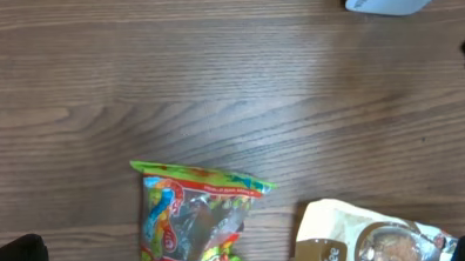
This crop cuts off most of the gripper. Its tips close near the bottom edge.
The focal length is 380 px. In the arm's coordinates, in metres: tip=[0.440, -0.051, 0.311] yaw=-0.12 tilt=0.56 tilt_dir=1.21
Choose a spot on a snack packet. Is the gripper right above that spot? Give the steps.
Snack packet: at (199, 199)
Where the gripper would land: (199, 179)
Gap right in the picture: about -0.001 m
Gap up in the picture: about -0.019 m
Picture right, in the arm's axes = (cos(yaw), sin(yaw)) = (cos(-0.12), sin(-0.12)) = (0.993, -0.120)
Picture up, in the arm's axes = (-sin(yaw), cos(yaw)) = (0.120, 0.993)
Move = gap right * picture right + gap up * picture up = -0.001 * (0.993, -0.120) + (-0.019) * (0.120, 0.993) = (-0.003, -0.019) m
New position = tip + move = (0.440, -0.051) + (-0.003, -0.019) = (0.437, -0.070) m
Distance to move = sqrt((-0.003)^2 + (-0.019)^2) = 0.019 m
Lined up (within 0.02 m)? 0.019 < 0.02, so yes
